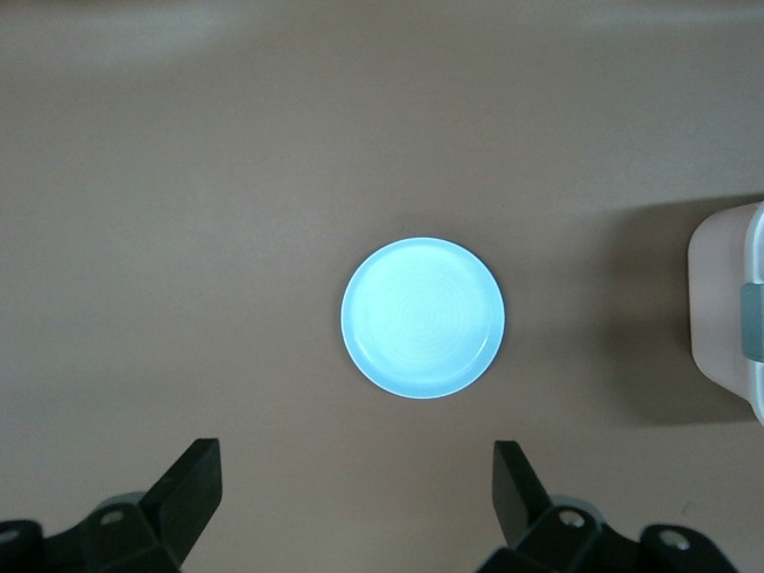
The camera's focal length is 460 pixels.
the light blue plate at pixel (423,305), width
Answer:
Around 18.5 cm
